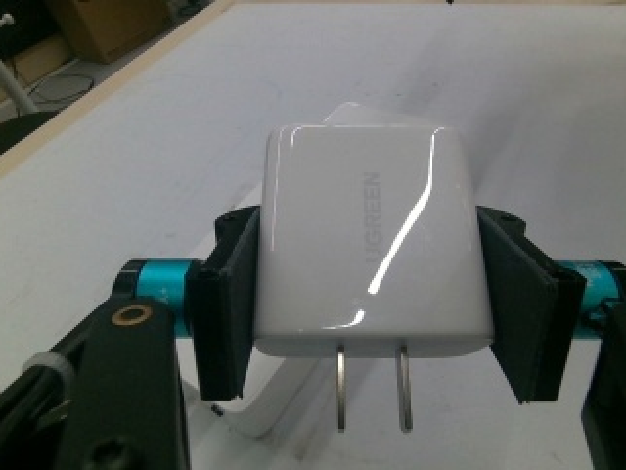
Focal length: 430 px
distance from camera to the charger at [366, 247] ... 3.6 in
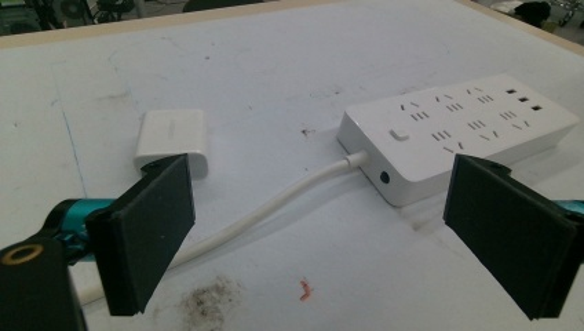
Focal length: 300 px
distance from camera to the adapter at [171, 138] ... 8.0 in
